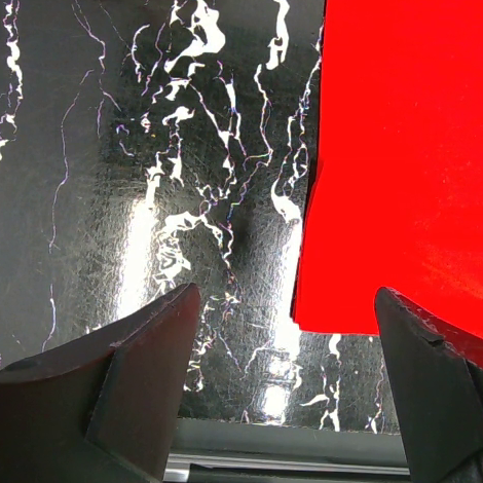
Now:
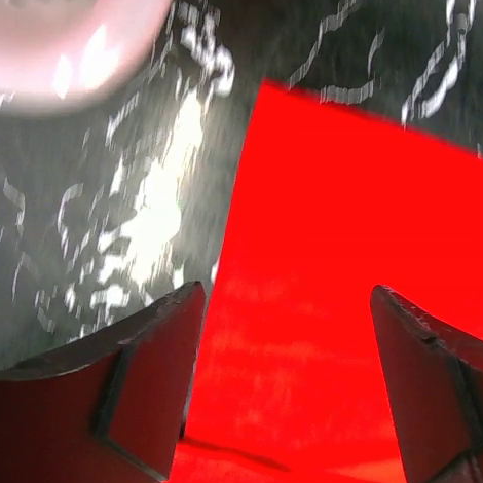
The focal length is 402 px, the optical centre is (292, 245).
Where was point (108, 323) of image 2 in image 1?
[179, 140]
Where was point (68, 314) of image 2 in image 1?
[145, 139]
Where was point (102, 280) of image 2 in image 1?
[170, 100]
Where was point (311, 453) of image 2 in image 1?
[368, 237]
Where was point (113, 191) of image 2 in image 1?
[172, 23]
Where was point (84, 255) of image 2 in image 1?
[154, 80]
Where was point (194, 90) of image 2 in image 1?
out of view
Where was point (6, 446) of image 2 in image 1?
on the gripper
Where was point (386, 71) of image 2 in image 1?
out of view
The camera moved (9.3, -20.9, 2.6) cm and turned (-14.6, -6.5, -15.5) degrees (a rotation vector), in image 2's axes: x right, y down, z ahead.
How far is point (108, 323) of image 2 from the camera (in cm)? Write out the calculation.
In image 1: (179, 140)
Lens distortion: small
Corrected for the turn = (179, 140) rotated by (14.6, 6.5, 15.5) degrees = (266, 1)
Disparity in y = 1 - 323 = -322 px
Pixels from centre = 1 - 245 = -244 px
Depth = (focal length * move down - pixels from centre * move ahead) / disparity = (402 * (-20.9) - (-244) * 2.6) / (-322) = (-8401.8 - (-634.4)) / (-322) = -7767.4 / (-322) = 24.1 cm
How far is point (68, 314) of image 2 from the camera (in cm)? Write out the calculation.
In image 1: (145, 139)
Lens distortion: small
Corrected for the turn = (145, 139) rotated by (14.6, 6.5, 15.5) degrees = (231, -9)
Disparity in y = -9 - 314 = -323 px
Pixels from centre = -9 - 245 = -254 px
Depth = (focal length * move down - pixels from centre * move ahead) / disparity = (402 * (-20.9) - (-254) * 2.6) / (-323) = (-8401.8 - (-660.4)) / (-323) = -7741.4 / (-323) = 24.0 cm
